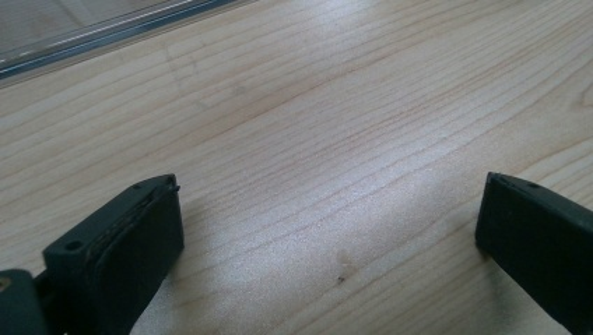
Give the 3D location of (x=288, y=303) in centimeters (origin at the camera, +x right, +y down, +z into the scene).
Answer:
(-0.2, 4.0, 8.9)

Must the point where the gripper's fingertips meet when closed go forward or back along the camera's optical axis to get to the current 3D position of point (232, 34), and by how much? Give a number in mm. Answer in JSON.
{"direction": "forward", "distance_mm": 24}

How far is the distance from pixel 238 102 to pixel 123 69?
54 millimetres

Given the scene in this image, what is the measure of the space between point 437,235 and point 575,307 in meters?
0.038

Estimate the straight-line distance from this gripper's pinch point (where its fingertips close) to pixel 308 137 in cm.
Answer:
1.9

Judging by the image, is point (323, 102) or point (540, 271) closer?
point (540, 271)

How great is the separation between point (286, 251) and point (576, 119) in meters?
0.121

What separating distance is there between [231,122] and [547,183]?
4.53 inches

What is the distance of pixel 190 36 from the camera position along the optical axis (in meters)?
0.137

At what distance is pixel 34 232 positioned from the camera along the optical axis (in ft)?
0.327

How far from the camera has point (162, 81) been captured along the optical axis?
0.126m

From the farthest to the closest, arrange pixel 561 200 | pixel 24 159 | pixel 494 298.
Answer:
pixel 24 159, pixel 494 298, pixel 561 200

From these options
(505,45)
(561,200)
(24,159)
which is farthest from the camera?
(505,45)

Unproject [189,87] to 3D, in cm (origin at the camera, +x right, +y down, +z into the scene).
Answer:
(-4.4, -3.3, 12.5)

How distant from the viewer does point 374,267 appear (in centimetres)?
9.3

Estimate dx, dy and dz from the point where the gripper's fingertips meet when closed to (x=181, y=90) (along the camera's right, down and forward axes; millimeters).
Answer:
(-57, -39, 11)

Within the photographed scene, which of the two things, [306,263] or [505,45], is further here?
[505,45]

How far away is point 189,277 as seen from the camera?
3.66 inches

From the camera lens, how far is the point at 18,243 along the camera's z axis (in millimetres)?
98

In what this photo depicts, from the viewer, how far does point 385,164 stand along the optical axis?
0.108 m

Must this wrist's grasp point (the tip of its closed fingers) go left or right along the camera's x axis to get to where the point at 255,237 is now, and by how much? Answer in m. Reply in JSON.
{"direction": "left", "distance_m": 0.023}

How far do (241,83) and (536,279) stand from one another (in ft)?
0.373

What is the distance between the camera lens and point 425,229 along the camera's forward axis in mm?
98

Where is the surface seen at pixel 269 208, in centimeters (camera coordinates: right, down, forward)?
(-0.9, 1.4, 10.2)

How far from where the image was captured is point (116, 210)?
2.53 inches

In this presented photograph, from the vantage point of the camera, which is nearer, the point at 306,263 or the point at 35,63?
the point at 306,263
